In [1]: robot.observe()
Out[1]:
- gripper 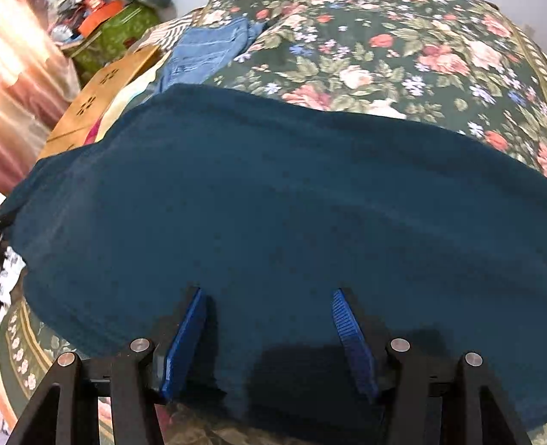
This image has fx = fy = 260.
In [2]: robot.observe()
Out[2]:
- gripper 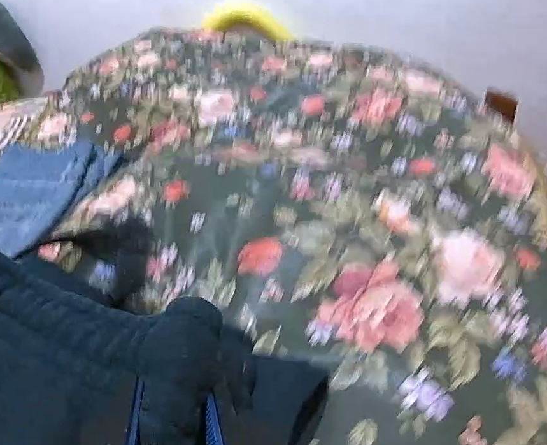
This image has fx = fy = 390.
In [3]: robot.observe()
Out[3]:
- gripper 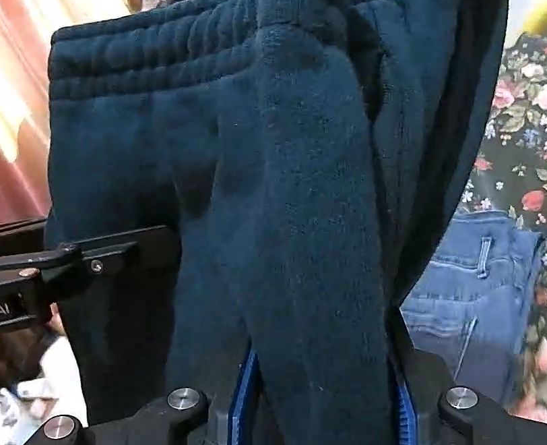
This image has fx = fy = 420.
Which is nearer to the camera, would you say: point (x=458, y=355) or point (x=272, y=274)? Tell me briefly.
Point (x=272, y=274), I think.
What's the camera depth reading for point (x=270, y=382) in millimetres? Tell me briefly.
Roughly 86 mm from the viewpoint.
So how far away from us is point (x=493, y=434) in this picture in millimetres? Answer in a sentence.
It's 57 mm away.
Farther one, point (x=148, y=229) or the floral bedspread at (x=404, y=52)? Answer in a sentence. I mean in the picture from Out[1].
The floral bedspread at (x=404, y=52) is further away.
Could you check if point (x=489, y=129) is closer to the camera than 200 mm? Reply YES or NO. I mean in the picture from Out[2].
NO
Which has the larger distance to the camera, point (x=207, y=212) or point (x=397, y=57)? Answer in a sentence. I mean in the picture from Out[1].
Point (x=397, y=57) sits farther back.
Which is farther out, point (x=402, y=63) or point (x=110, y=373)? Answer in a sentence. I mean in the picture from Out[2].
That would be point (x=402, y=63).
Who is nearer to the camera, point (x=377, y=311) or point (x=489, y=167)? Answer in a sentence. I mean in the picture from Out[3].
Pretty sure it's point (x=377, y=311).
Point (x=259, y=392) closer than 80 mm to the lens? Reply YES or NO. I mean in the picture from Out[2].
NO
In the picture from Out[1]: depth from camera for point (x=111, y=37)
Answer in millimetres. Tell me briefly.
Estimated at 954 mm.
